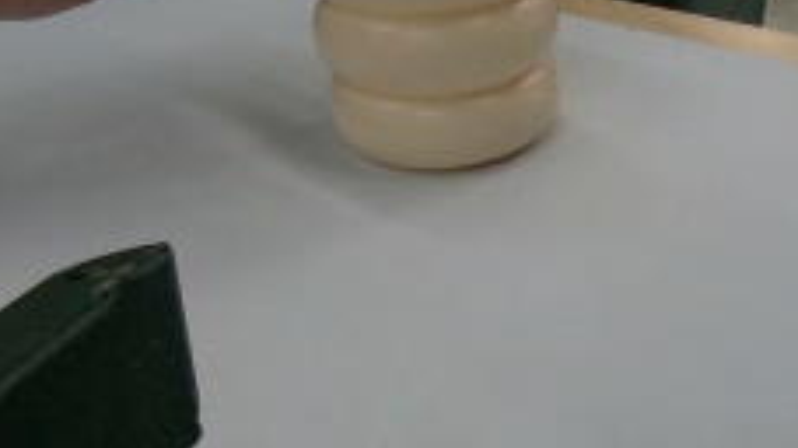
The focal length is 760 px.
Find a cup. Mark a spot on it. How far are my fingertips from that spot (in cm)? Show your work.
Where the fingertips would meet: pixel (573, 327), depth ≈ 11.2 cm
Cup: pixel (442, 43), depth ≈ 28.3 cm
Ahead = object depth − fingertip depth = 28.3 − 11.2 = 17.1 cm
Right of the fingertips ≈ -3.5 cm
Down from the fingertips ≈ -9.6 cm
Straight-line distance = √(ahead² + right² + down²) = √(17.1² + (-3.5)² + (-9.6)²) = 19.9 cm
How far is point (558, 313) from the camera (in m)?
0.240
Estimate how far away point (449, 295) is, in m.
0.251
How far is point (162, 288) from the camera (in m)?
0.085
